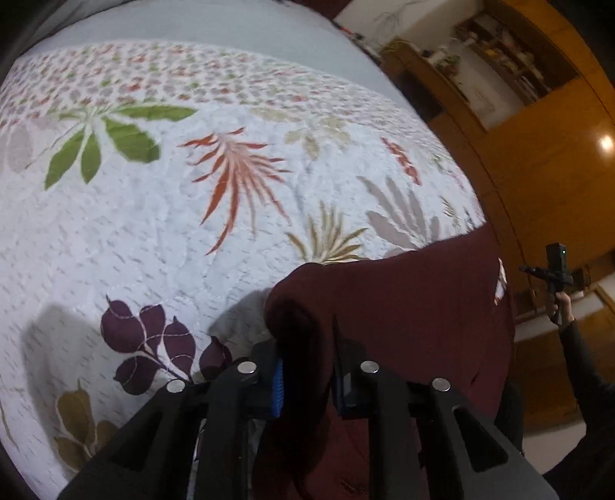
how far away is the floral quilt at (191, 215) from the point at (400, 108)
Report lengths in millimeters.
639 millimetres.

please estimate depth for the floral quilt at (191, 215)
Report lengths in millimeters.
132 millimetres.

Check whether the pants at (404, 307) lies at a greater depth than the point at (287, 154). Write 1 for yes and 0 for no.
0

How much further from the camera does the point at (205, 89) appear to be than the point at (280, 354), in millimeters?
85 millimetres.

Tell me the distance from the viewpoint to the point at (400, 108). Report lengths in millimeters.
517 millimetres.

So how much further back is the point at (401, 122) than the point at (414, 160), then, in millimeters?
73 millimetres.

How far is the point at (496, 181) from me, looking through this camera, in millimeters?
1207 millimetres.

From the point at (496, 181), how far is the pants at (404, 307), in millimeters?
1734 millimetres.

